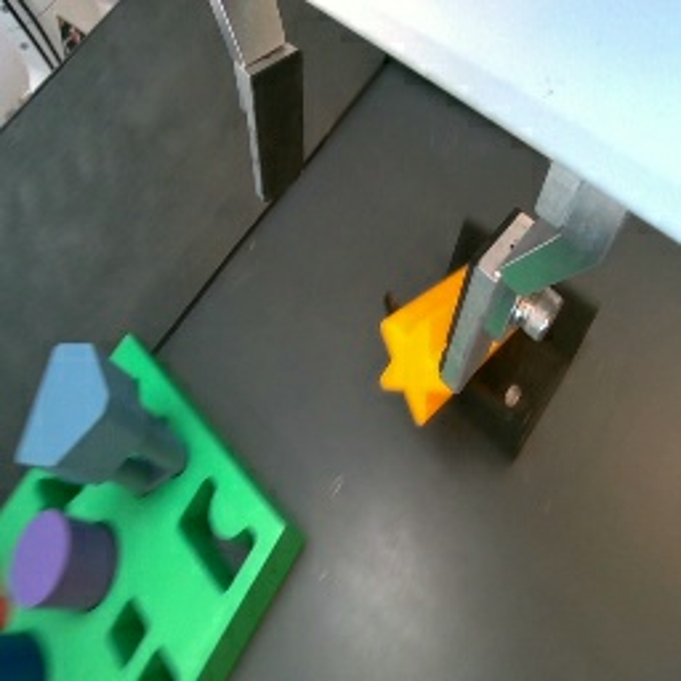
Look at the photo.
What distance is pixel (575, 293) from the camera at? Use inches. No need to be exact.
Somewhere near 13in.
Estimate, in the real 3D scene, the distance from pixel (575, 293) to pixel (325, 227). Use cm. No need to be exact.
It's about 25cm.
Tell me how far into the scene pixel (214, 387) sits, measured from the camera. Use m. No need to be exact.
Somewhere near 0.43m.
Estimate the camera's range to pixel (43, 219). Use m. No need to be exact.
It's about 0.41m away.
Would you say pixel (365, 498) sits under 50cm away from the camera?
Yes
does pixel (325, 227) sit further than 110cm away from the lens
No
